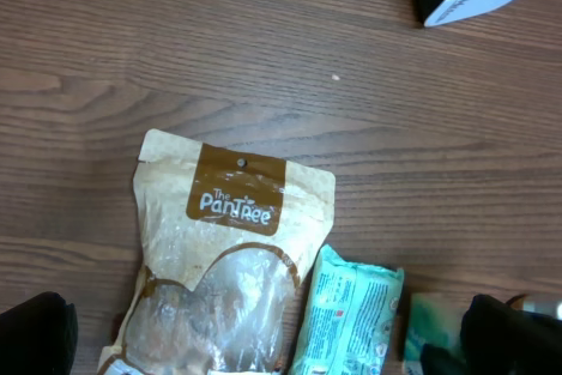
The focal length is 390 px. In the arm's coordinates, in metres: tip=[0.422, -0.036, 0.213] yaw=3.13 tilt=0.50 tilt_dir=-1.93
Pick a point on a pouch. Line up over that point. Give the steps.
Pouch: at (231, 262)
Going straight down, the gripper lands at: (206, 229)
Error right in the image ≈ 0.018 m
Error up in the image ≈ -0.025 m
Image right, in the arm's axes = (cos(yaw), sin(yaw)) = (cos(3.13), sin(3.13)) = (-1.000, 0.012)
Image up, in the arm's axes = (-sin(yaw), cos(yaw)) = (-0.012, -1.000)
Move = error right × image right + error up × image up = 0.018 × (-1.000, 0.012) + (-0.025) × (-0.012, -1.000) = (-0.018, 0.025) m
New position = tip + move = (0.422, -0.036) + (-0.018, 0.025) = (0.404, -0.011) m
Distance to move = √((-0.018)² + 0.025²) = 0.031 m
Lined up before the move (within 0.02 m)? 0.031 ≥ 0.02, so no
